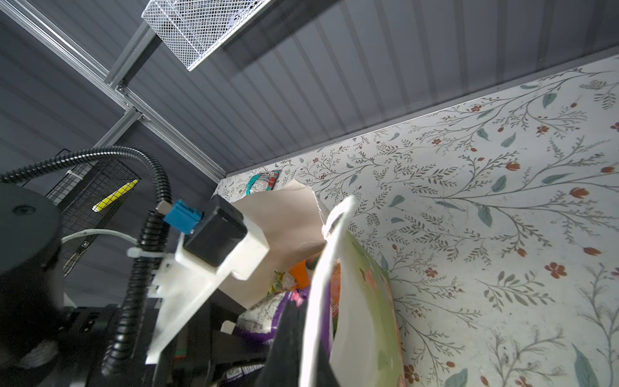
am i right that the point at (443,133) is further from camera than the point at (415,233)
A) No
B) Yes
=> B)
What's the depth of the point at (469,50) in this frame?
A) 41.6 centimetres
B) 18.1 centimetres
C) 27.5 centimetres
=> A)
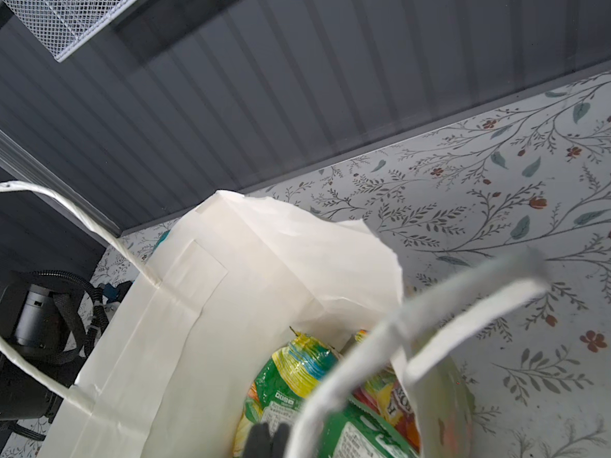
am i right that the point at (564,203) is further from camera than the point at (125,174)
A) Yes
B) No
=> B)
What's the depth of the point at (371,105) in this frame?
A) 101.5 centimetres
B) 58.7 centimetres
=> B)
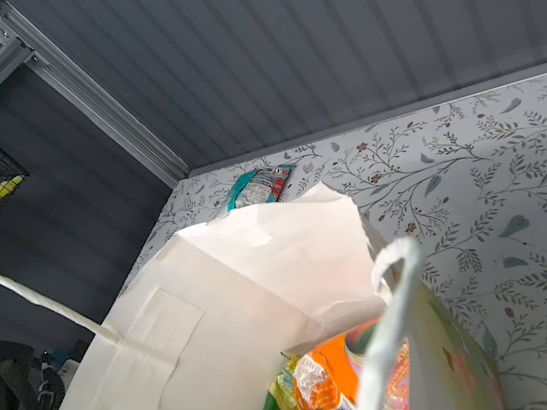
am i right that the point at (420,198) is further from camera than the point at (319,129)
A) No
B) Yes
=> A)
What's the depth of the point at (286,123) in this frame?
A) 78.9 centimetres
B) 157.6 centimetres
=> A)
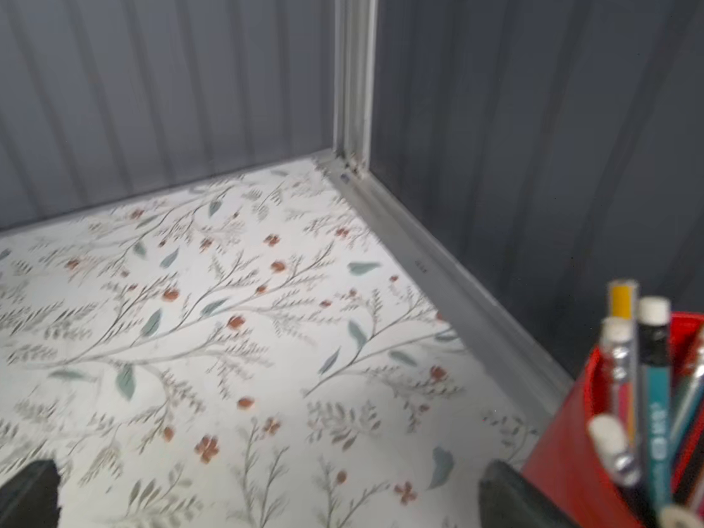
am i right that the point at (454,226) is further from camera than the point at (6,346)
A) Yes
B) No
=> A)
What's the depth of the point at (685,370) in this frame?
A) 34.9 centimetres
B) 9.6 centimetres
C) 18.3 centimetres
=> C)
